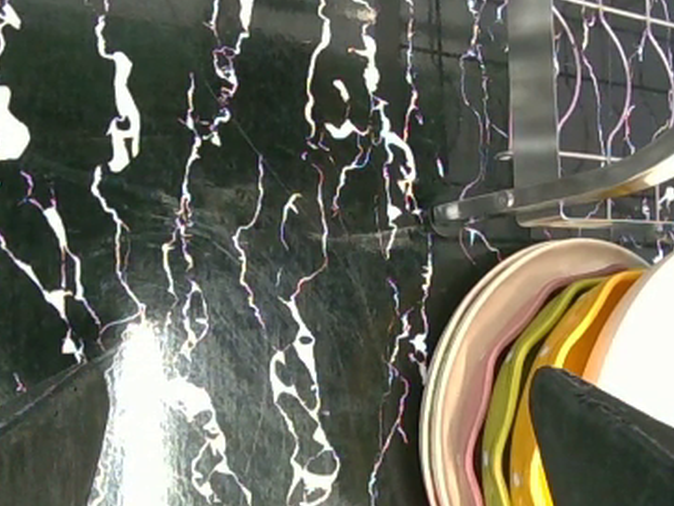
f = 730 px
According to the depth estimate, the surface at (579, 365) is 321 mm from the camera.
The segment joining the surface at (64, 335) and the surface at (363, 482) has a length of 163 mm.
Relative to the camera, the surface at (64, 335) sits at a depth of 301 mm.
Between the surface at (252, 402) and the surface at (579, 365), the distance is 150 mm.
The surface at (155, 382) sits 317 mm from the camera.
